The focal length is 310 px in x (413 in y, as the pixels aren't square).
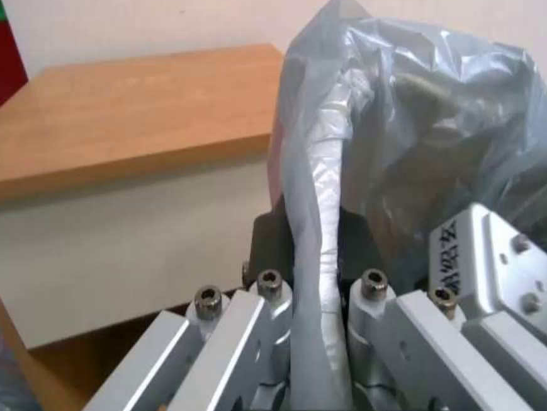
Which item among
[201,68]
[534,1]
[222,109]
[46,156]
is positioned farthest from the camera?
[534,1]

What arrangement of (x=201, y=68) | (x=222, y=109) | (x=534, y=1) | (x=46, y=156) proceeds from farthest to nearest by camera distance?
1. (x=534, y=1)
2. (x=201, y=68)
3. (x=222, y=109)
4. (x=46, y=156)

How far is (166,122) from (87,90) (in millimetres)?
182

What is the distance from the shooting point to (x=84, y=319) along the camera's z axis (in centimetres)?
34.6

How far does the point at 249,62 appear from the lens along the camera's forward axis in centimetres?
49.4

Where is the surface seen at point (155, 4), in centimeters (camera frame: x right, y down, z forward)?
(-20.7, -26.4, 53.8)

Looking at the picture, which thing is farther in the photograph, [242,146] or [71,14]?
[71,14]

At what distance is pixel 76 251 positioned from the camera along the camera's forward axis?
0.30 meters

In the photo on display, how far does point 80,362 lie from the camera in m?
0.48

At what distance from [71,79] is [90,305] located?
0.920 ft

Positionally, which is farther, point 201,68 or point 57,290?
point 201,68

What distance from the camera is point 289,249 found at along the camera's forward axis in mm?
113

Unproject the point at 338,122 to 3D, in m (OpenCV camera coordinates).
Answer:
(0.026, -0.024, 0.120)

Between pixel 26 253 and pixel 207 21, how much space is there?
422 mm

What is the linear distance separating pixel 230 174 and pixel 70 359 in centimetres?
34.0

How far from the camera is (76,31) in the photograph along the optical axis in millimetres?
516

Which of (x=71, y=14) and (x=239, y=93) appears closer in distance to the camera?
(x=239, y=93)

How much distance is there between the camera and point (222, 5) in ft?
1.88

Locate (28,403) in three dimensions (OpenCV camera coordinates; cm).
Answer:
(-34.9, 21.2, 44.0)

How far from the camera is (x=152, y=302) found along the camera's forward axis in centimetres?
36.4

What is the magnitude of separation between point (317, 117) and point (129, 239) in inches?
10.31

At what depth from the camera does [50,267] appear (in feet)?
1.00

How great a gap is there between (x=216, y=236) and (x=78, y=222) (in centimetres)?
13.4
